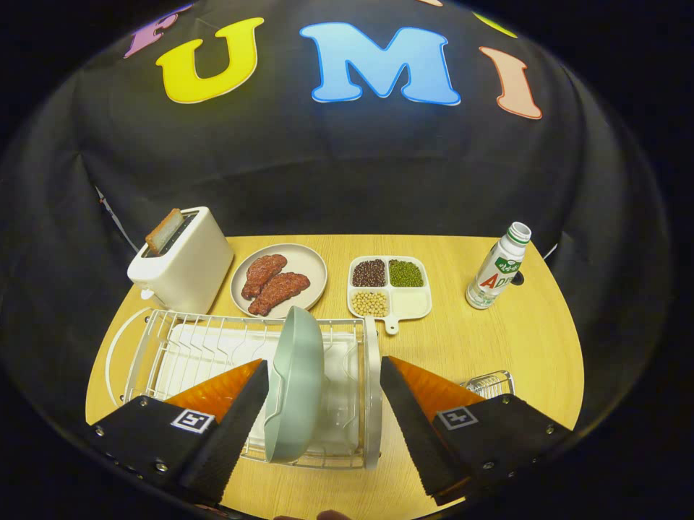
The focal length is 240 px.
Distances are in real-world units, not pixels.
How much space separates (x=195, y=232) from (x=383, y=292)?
38.1 centimetres

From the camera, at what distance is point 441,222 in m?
0.662

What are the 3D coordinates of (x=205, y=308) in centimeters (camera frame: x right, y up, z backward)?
(-27.6, -10.7, -39.7)

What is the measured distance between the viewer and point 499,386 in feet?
0.865

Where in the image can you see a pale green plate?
(293,383)

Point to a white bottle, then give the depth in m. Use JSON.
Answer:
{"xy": [499, 268], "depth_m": 0.318}

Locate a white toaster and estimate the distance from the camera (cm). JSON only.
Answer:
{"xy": [182, 268], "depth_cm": 33.9}

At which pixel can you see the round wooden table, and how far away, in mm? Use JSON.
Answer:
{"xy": [508, 340], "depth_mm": 336}

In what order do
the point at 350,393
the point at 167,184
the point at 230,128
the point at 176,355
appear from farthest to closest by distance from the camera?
the point at 167,184 → the point at 230,128 → the point at 176,355 → the point at 350,393

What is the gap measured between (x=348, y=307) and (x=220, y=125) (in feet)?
1.891

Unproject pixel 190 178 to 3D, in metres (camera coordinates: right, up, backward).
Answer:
(-0.441, 0.276, -0.534)

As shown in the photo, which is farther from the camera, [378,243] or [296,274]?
[378,243]

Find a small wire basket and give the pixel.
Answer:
[489, 383]

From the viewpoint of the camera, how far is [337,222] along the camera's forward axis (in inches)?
26.68

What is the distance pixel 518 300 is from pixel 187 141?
2.972 feet

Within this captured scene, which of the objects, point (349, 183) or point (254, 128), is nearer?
point (254, 128)

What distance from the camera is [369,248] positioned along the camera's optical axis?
547 mm

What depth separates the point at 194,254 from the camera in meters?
0.376

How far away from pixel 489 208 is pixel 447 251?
26.2 cm

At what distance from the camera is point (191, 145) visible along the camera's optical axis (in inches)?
18.01

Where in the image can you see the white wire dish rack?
(198,345)

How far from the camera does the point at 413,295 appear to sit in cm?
42.1

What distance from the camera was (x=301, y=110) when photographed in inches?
16.98
